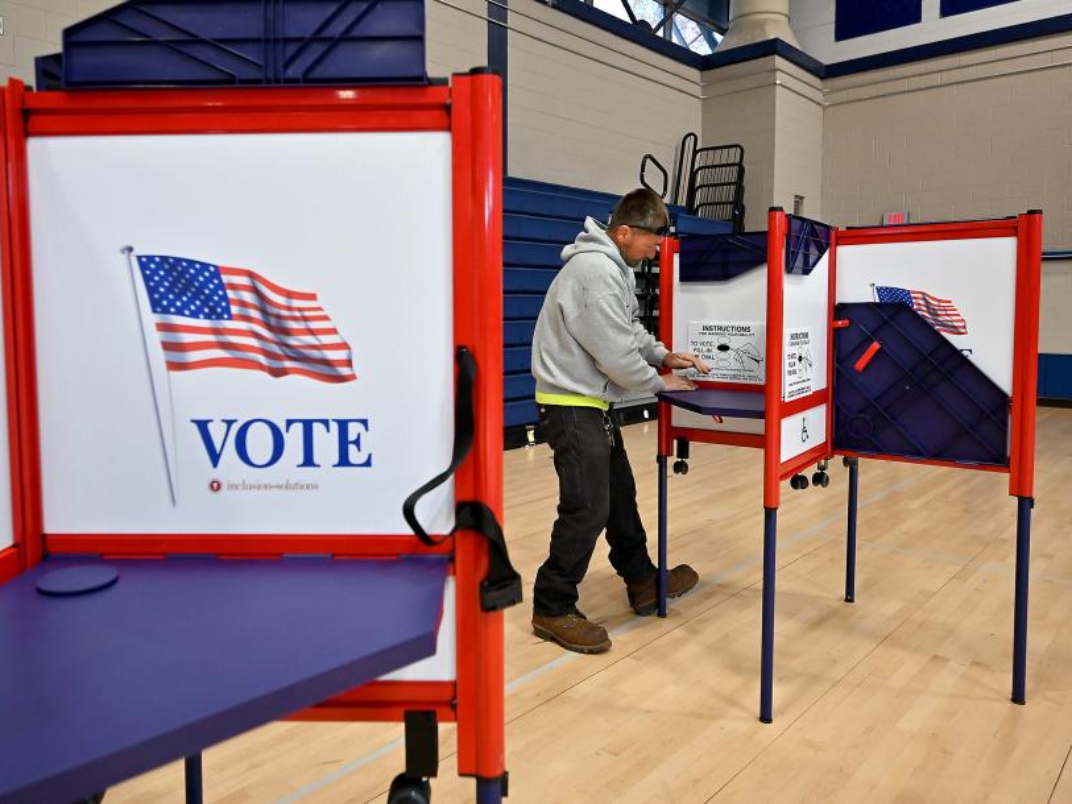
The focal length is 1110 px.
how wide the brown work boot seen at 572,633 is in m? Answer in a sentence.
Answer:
Side to side, the width of the brown work boot seen at 572,633 is about 0.13 meters.
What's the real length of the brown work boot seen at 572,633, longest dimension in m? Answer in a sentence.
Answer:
The longest measurement of the brown work boot seen at 572,633 is around 0.27 meters.
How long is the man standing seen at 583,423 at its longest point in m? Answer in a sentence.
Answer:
The overall length of the man standing seen at 583,423 works out to 1.55 meters.
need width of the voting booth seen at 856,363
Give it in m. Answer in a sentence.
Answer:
The breadth of the voting booth seen at 856,363 is about 1.13 meters.
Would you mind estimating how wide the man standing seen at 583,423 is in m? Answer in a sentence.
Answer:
The width across the man standing seen at 583,423 works out to 0.53 meters.
